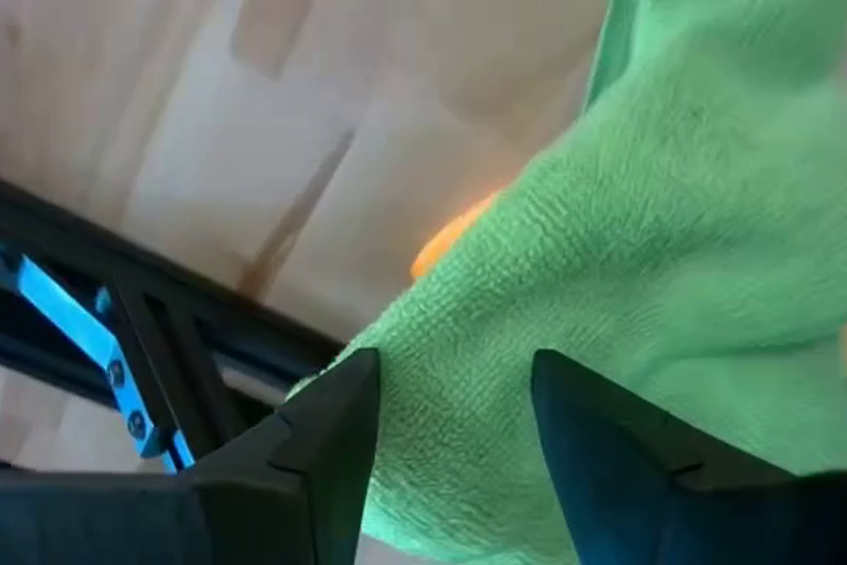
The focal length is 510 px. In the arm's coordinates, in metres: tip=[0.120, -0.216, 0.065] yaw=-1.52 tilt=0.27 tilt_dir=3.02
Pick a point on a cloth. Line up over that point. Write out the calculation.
Cloth: at (458, 440)
Going straight down, the gripper lands at: (463, 375)
Offset right in the image ≈ -0.001 m
Offset up in the image ≈ -0.011 m
Image right, in the arm's axes = (cos(yaw), sin(yaw)) = (cos(-1.52), sin(-1.52)) = (0.051, -0.999)
Image up, in the arm's axes = (-sin(yaw), cos(yaw)) = (0.999, 0.051)
Move = offset right · image right + offset up · image up = -0.001 · (0.051, -0.999) + (-0.011) · (0.999, 0.051) = (-0.011, 0.000) m
New position = tip + move = (0.120, -0.216) + (-0.011, 0.000) = (0.109, -0.216) m
Distance to move = √((-0.011)² + 0.000²) = 0.011 m
Already lined up (within 0.02 m)? 0.011 < 0.02, so yes
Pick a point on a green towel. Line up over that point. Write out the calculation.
Green towel: at (697, 236)
Going straight down, the gripper lands at: (463, 375)
Offset right in the image ≈ 0.055 m
Offset up in the image ≈ 0.019 m
Image right, in the arm's axes = (cos(yaw), sin(yaw)) = (cos(-1.52), sin(-1.52)) = (0.051, -0.999)
Image up, in the arm's axes = (-sin(yaw), cos(yaw)) = (0.999, 0.051)
Move = offset right · image right + offset up · image up = 0.055 · (0.051, -0.999) + 0.019 · (0.999, 0.051) = (0.022, -0.054) m
New position = tip + move = (0.120, -0.216) + (0.022, -0.054) = (0.142, -0.270) m
Distance to move = √(0.022² + (-0.054)²) = 0.058 m
Already lined up (within 0.02 m)? 0.058 ≥ 0.02, so no
